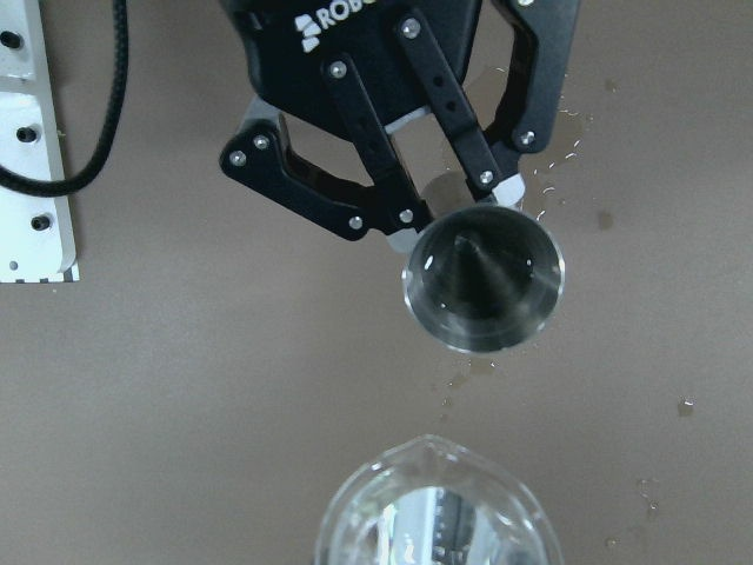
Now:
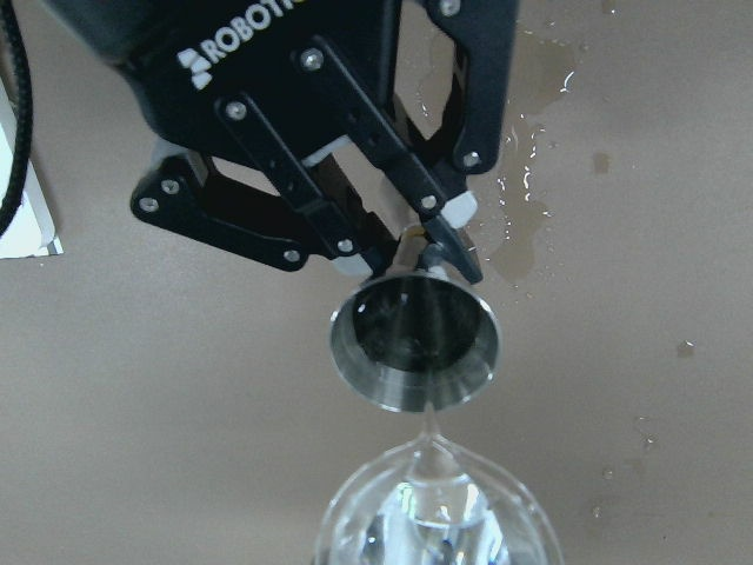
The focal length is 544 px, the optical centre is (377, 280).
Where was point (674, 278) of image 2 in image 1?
[673, 334]
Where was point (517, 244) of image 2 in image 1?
hidden
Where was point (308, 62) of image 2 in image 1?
[407, 31]
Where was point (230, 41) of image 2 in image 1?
[341, 11]
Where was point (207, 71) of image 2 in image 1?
[317, 36]
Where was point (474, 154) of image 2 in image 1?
[530, 134]
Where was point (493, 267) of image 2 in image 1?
hidden
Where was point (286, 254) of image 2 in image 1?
[351, 222]
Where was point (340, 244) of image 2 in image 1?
[402, 214]
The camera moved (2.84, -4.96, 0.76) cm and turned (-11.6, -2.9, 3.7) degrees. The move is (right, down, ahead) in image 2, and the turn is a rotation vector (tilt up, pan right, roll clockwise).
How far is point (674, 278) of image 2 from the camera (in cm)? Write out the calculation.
Same point in image 1: (673, 334)
Lens distortion: small
With the camera's turn undone = (673, 334) rotated by (11.6, 2.9, -3.7) degrees = (710, 203)
Parallax in y = 203 - 278 = -75 px
Pixels from centre = 203 - 280 = -77 px
Depth = (focal length * move down - pixels from centre * move ahead) / parallax = (544 * (-4.96) - (-77) * 0.76) / (-75) = (-2698.24 - (-58.52)) / (-75) = -2639.72 / (-75) = 35.2 cm
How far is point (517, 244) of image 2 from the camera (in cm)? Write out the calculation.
Same point in image 1: hidden, so can't triangulate
Depth by eye: about 35.6 cm
